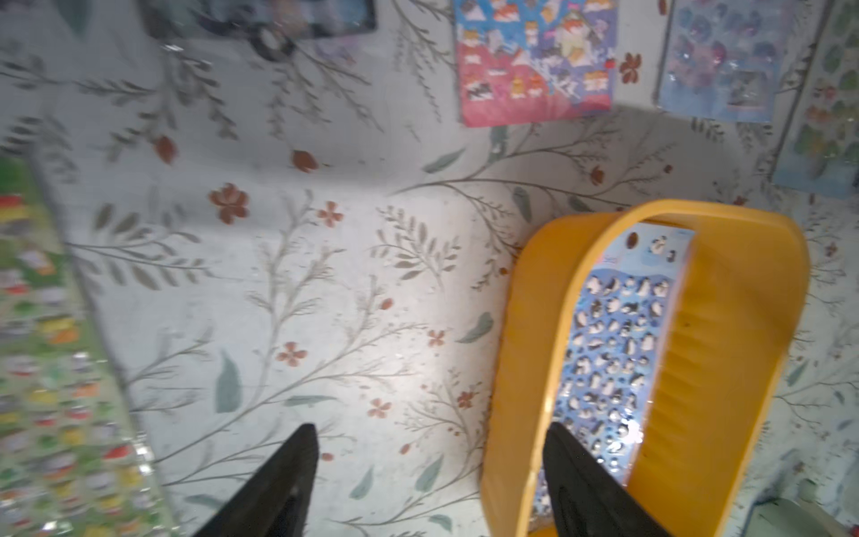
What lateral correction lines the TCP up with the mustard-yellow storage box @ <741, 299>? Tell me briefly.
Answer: 0.198 meters to the right, approximately.
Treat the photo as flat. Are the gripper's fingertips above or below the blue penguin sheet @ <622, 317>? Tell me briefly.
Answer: In the photo, the gripper's fingertips are below the blue penguin sheet @ <622, 317>.
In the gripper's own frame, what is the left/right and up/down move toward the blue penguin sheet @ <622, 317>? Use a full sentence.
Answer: Move the gripper 0.127 meters to the right and 0.029 meters down.
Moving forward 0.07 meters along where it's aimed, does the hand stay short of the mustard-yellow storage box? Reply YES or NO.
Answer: YES
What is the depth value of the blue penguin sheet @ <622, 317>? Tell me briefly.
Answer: I'd estimate 0.198 meters.
